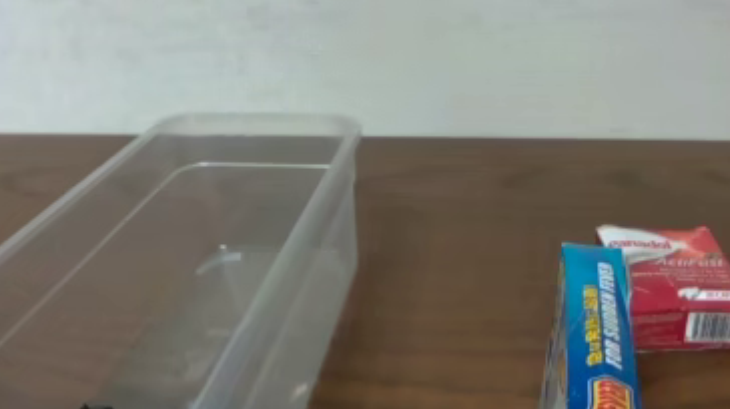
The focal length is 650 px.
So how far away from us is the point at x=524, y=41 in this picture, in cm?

Somewhere near 55.2cm.

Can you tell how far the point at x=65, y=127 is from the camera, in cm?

Approximately 69.6cm.

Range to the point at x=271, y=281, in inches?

It's roughly 10.1in from the lens.

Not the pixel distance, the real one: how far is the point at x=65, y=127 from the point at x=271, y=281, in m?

About 0.524m, straight-line.

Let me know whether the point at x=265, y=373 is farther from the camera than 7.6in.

yes

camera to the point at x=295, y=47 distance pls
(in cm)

Approximately 60.0cm.

